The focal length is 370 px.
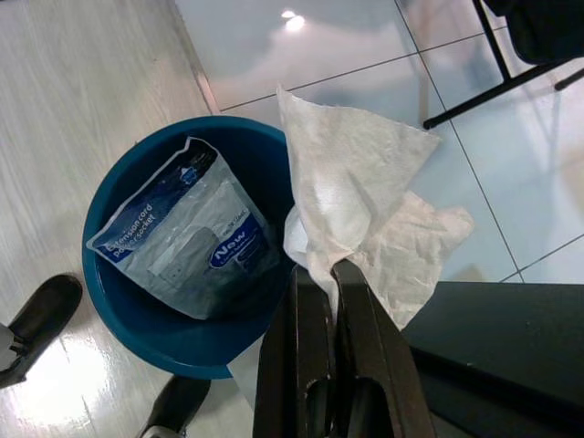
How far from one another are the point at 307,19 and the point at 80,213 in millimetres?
627

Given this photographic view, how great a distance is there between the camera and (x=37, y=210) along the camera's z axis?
647 millimetres

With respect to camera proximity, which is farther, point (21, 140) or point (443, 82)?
point (443, 82)

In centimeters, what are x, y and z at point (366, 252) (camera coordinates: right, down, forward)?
(2.4, 1.1, 11.8)

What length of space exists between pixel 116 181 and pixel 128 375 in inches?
15.36

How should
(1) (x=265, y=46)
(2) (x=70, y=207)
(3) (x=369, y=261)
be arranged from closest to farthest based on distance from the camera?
(3) (x=369, y=261) → (2) (x=70, y=207) → (1) (x=265, y=46)

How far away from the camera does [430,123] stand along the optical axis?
837 mm

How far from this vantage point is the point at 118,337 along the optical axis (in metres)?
0.395

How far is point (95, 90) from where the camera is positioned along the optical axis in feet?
2.301

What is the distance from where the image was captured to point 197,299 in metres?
0.565

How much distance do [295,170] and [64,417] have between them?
0.712 m

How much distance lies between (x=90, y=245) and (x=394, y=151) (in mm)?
366

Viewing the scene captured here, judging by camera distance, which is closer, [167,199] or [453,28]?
[167,199]

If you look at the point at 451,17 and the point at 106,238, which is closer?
the point at 106,238

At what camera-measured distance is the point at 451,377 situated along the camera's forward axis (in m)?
0.277

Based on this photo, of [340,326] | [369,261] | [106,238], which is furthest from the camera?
[106,238]

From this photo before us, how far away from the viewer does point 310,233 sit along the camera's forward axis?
95mm

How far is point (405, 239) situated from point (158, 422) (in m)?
0.604

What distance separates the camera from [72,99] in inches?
27.18

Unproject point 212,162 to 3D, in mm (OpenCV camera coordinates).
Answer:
(-98, -69, 466)

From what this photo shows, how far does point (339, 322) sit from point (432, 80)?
932 millimetres

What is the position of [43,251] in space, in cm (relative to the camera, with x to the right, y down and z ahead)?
(-42.2, 5.7, 63.7)

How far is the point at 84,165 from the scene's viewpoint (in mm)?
675
